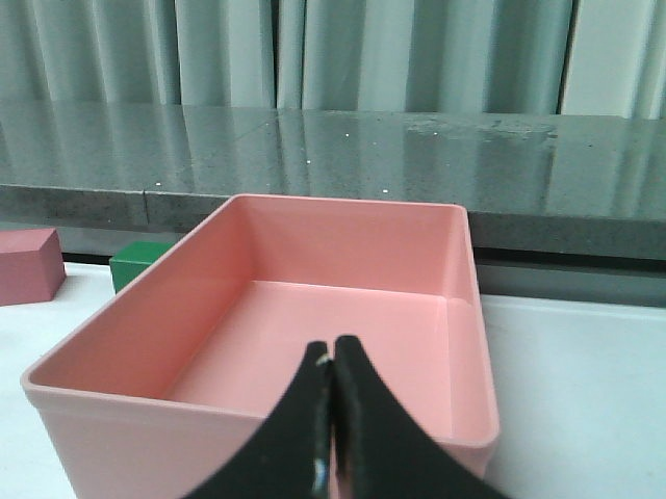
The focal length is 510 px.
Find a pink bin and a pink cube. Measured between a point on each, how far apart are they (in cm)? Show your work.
Pink bin: pixel (156, 390), depth ≈ 38.4 cm
Pink cube: pixel (31, 255), depth ≈ 52.4 cm
Gap across the image ≈ 20.1 cm
Depth gap = 52.4 - 38.4 = 14.0 cm
Straight-line distance = sqrt(gap across the image^2 + depth gap^2) = sqrt(20.1^2 + 14.0^2) = 24.5 cm
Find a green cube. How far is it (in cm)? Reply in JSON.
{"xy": [135, 257], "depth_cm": 52.7}
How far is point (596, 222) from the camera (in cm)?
49.4
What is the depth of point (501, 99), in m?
1.125
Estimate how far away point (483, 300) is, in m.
0.535
